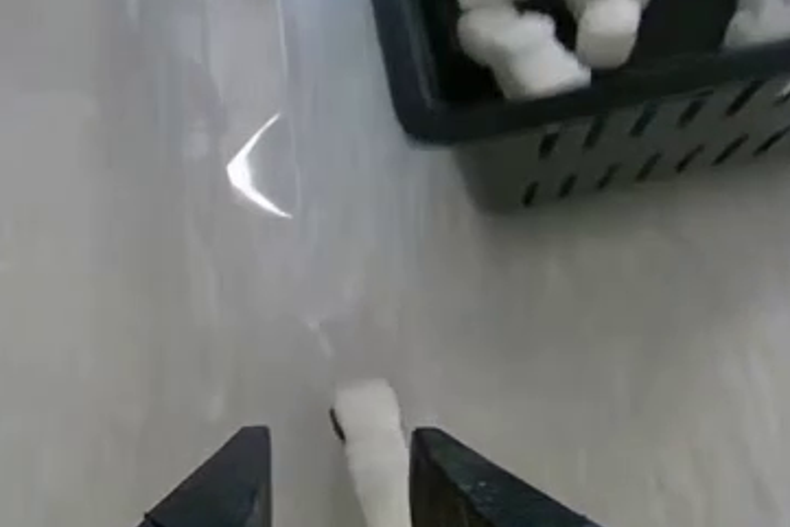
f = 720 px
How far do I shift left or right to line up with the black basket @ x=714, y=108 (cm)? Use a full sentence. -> Laterally, the black basket @ x=714, y=108 lies away from the gripper tips by 5.0 centimetres to the right.
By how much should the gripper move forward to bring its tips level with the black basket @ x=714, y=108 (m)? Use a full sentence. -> Looking down the gripper's axis, the fingertips are behind the black basket @ x=714, y=108 by 0.010 metres.
